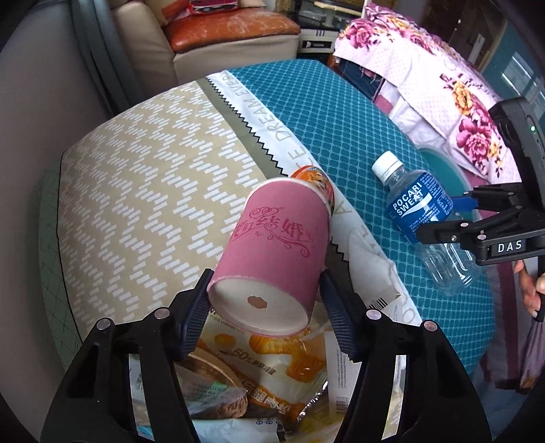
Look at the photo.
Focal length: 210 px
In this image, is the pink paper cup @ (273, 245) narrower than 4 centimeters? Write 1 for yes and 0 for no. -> 0
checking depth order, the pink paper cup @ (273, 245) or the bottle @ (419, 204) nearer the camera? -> the pink paper cup
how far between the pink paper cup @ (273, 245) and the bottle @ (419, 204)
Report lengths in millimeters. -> 152 millimeters
